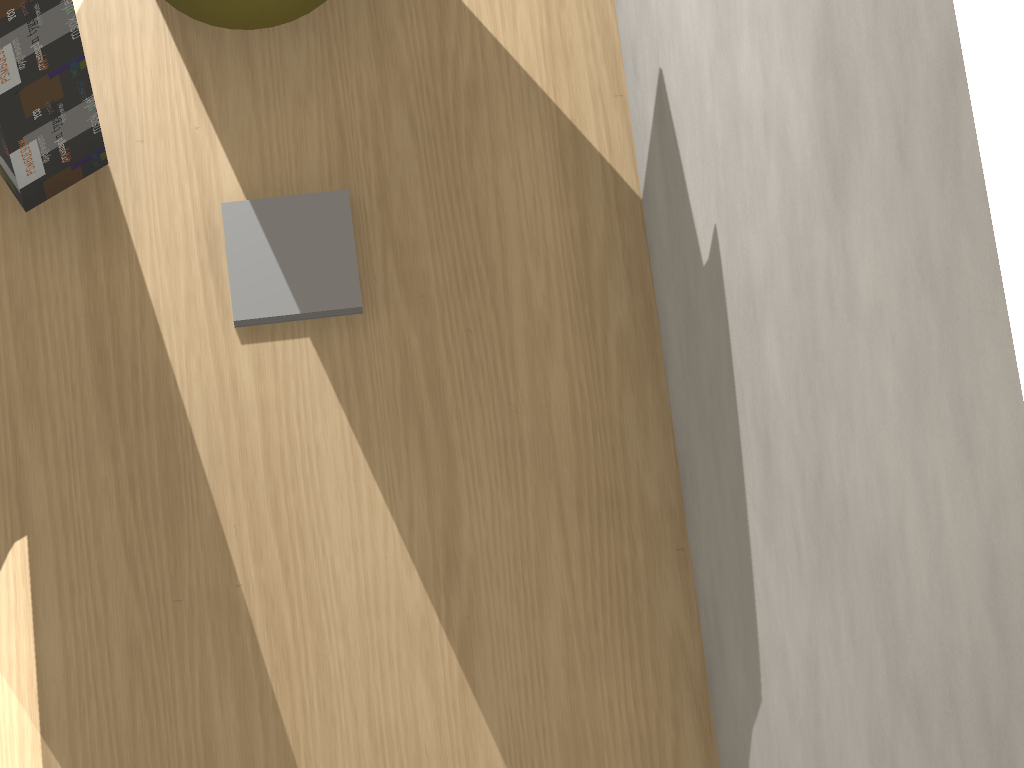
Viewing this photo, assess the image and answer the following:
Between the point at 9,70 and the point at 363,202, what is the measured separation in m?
0.162

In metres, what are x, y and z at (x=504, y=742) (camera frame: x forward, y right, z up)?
(1.208, -0.003, -0.126)

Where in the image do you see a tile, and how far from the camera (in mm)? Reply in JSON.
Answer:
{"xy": [291, 258], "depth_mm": 1264}

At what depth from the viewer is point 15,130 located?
47.79 inches

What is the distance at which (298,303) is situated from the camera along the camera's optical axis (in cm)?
125.8

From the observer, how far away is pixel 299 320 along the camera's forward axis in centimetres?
126.3

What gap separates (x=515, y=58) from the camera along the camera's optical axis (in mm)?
1302

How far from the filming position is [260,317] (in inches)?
49.43

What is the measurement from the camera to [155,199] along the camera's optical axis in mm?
1279

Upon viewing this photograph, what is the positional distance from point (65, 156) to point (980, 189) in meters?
0.661

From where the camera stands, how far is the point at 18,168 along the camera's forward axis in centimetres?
124.1

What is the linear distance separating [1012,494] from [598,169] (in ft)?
2.142

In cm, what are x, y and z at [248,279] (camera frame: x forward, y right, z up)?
(126.1, -9.7, 3.8)

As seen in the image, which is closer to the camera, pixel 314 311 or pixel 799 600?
pixel 799 600

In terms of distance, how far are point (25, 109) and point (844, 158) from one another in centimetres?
47.5

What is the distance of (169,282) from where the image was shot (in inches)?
49.89

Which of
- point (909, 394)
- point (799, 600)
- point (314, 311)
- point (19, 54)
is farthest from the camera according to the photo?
point (314, 311)

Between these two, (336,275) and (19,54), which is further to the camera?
(336,275)
